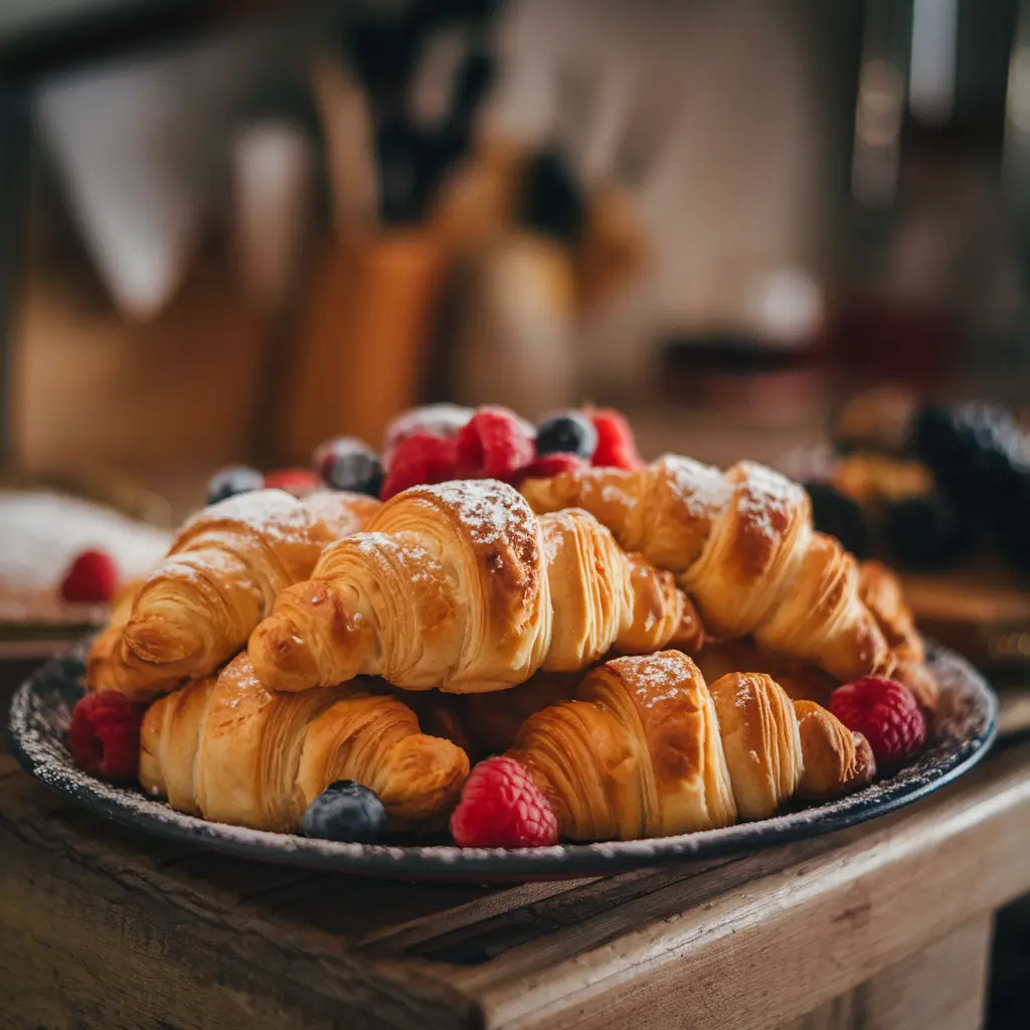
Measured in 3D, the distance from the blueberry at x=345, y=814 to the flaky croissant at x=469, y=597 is 7cm.
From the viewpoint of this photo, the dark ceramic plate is 47cm away.
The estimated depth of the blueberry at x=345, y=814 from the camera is 49cm.
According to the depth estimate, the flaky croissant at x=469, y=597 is 52cm from the camera.
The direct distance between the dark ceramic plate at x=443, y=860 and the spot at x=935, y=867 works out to 19cm.
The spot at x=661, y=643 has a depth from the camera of 55cm.
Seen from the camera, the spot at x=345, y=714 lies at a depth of 52cm.
